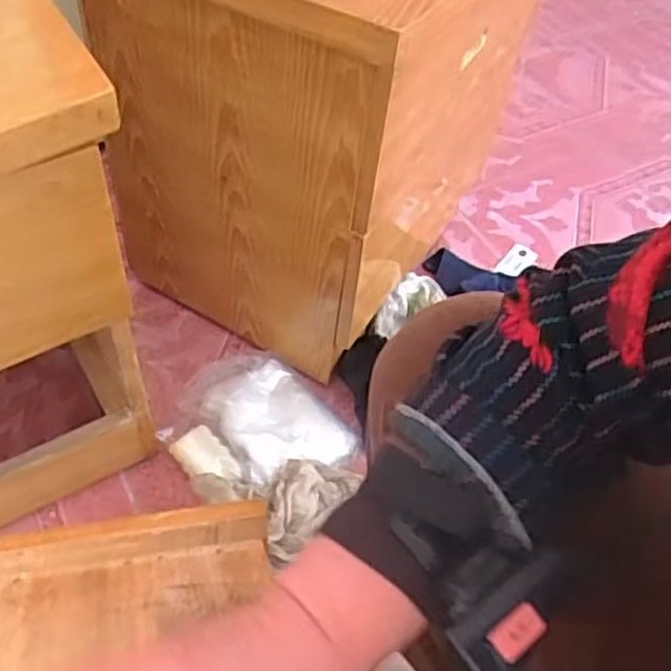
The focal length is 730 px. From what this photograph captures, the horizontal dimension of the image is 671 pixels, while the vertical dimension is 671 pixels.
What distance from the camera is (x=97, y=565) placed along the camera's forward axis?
431 mm

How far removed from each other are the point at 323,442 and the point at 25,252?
44.5 cm

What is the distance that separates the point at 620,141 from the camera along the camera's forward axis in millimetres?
1236

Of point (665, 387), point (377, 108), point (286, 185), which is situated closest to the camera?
point (665, 387)

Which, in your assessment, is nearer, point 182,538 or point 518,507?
point 518,507

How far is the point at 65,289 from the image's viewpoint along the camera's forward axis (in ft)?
1.754

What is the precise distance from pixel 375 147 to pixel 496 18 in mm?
198

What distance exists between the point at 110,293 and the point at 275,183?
0.671 ft

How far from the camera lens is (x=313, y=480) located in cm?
78.8

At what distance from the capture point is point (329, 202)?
0.664m

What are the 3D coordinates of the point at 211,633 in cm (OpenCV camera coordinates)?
(-5.1, 12.1, 30.1)

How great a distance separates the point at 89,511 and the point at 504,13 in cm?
66.2

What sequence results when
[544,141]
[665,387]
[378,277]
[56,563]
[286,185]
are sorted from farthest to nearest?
[544,141] → [378,277] → [286,185] → [56,563] → [665,387]

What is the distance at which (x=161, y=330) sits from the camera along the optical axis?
0.930 meters

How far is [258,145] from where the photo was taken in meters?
0.660

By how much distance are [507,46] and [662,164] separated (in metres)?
0.552

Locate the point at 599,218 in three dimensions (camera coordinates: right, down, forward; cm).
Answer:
(39.0, -17.6, 111.2)

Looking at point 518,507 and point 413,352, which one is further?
point 413,352

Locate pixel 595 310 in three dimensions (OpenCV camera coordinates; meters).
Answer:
(0.114, -0.012, 0.332)

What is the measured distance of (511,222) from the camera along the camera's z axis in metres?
1.094

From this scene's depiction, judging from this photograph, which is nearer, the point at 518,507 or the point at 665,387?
the point at 665,387

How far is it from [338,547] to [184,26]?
49.1 cm

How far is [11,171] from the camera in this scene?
0.426m
